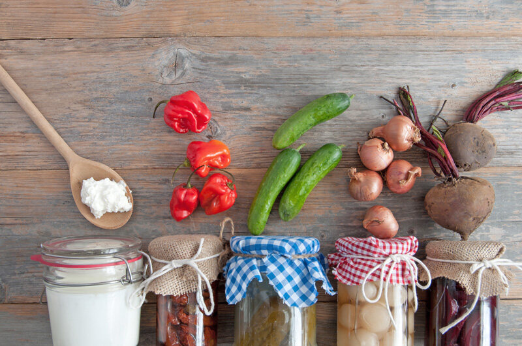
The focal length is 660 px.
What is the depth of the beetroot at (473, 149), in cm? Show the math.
Endpoints: (445, 143), (496, 143)
Physical span ≈ 5.9 cm
Span in pixels = 496 − 445 = 51 px
Distance = focal length × physical span / span in pixels = 660 × 5.9 / 51 = 76.4 cm
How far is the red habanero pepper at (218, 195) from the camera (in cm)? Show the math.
Endpoints: (220, 169), (220, 212)
Physical span ≈ 5.1 cm
Span in pixels = 212 − 169 = 43 px
Distance = focal length × physical span / span in pixels = 660 × 5.1 / 43 = 78.3 cm
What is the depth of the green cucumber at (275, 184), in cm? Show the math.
Endpoints: (302, 144), (251, 234)
Physical span ≈ 11.9 cm
Span in pixels = √((302 − 251)² + (234 − 144)²) = 103 px
Distance = focal length × physical span / span in pixels = 660 × 11.9 / 103 = 76.3 cm
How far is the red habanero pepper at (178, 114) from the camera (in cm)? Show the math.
Endpoints: (153, 113), (211, 113)
Physical span ≈ 6.8 cm
Span in pixels = 211 − 153 = 58 px
Distance = focal length × physical span / span in pixels = 660 × 6.8 / 58 = 77.4 cm
